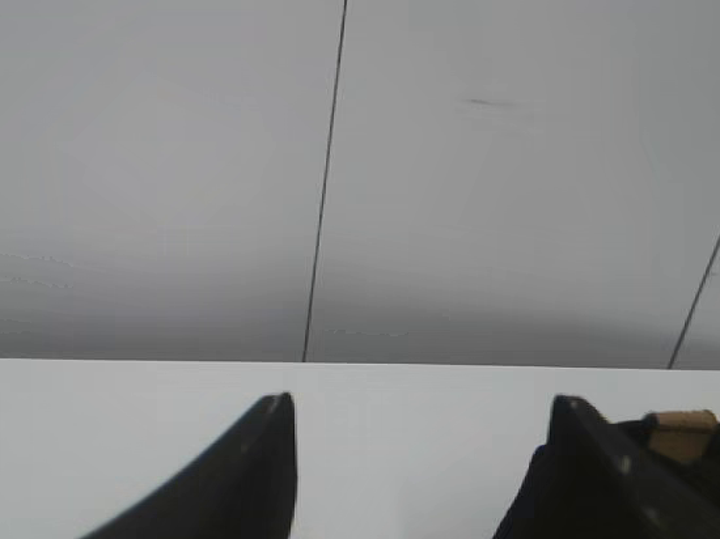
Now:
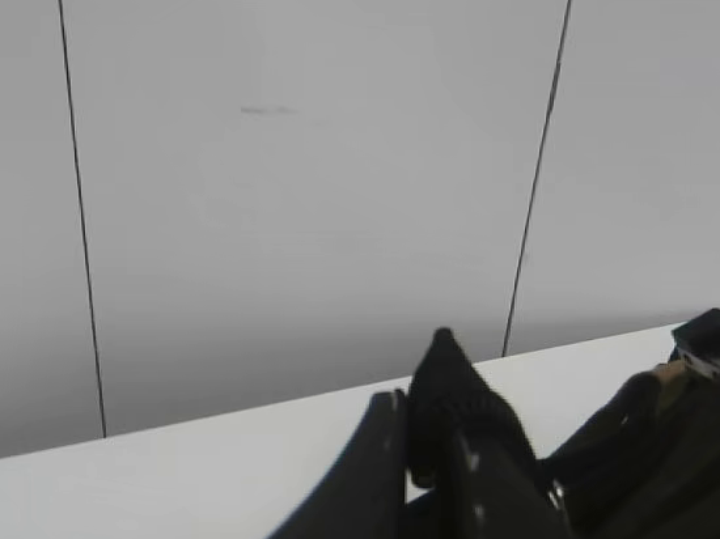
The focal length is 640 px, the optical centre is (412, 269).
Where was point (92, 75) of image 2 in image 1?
[354, 60]
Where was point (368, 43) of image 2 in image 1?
[592, 50]
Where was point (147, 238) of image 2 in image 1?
[370, 203]
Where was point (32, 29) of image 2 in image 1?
[316, 18]
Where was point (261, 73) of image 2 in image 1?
[490, 70]
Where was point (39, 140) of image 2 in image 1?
[305, 110]
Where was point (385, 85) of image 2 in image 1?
[600, 90]
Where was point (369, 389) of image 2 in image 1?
[538, 369]
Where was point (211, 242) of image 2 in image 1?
[420, 214]
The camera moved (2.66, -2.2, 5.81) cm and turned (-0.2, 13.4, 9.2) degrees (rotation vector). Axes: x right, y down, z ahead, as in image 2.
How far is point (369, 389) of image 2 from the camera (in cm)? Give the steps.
In image 1: (538, 369)
Lens distortion: small
With the camera's turn undone = (538, 369) rotated by (0.2, -13.4, -9.2) degrees = (401, 356)
Parallax in y = 356 - 389 = -33 px
Pixels from centre = 356 - 269 = 87 px
Depth = (focal length × move down - pixels from centre × move ahead) / parallax = (640 × (-2.2) - 87 × 5.81) / (-33) = (-1408 - 505.47) / (-33) = -1913.47 / (-33) = 58.0 cm
